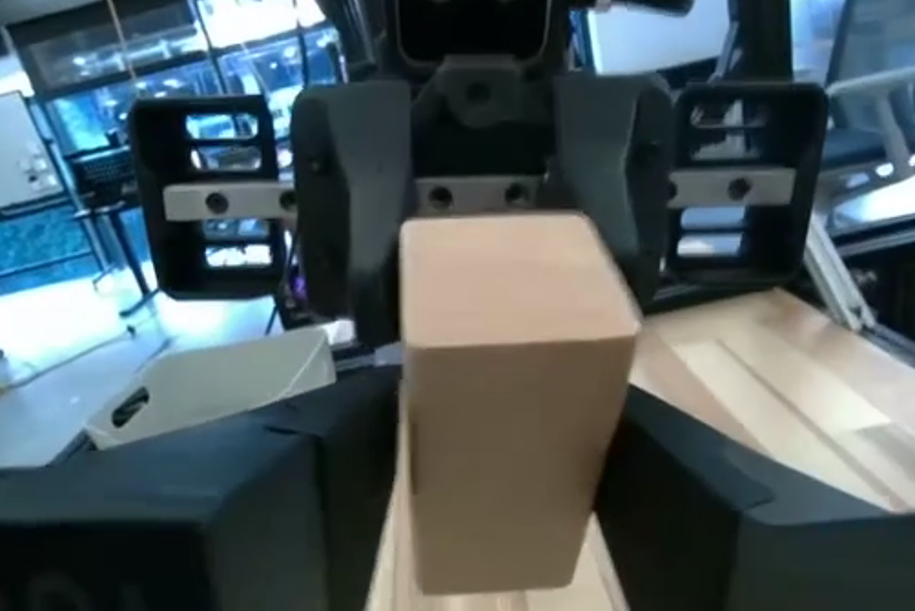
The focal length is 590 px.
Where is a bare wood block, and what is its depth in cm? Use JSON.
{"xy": [522, 318], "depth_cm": 7.6}
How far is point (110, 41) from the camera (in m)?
3.866
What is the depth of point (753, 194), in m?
0.166
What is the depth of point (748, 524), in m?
0.056
